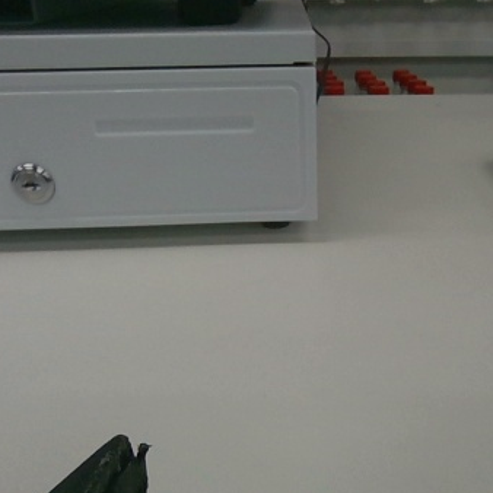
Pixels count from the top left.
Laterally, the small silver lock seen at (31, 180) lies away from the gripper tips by 149 mm left.
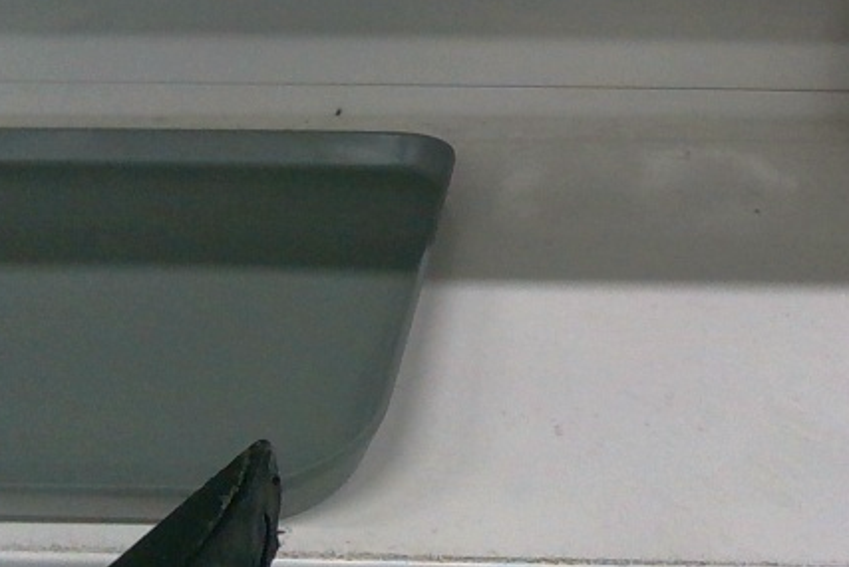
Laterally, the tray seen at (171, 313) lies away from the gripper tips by 140 mm left.
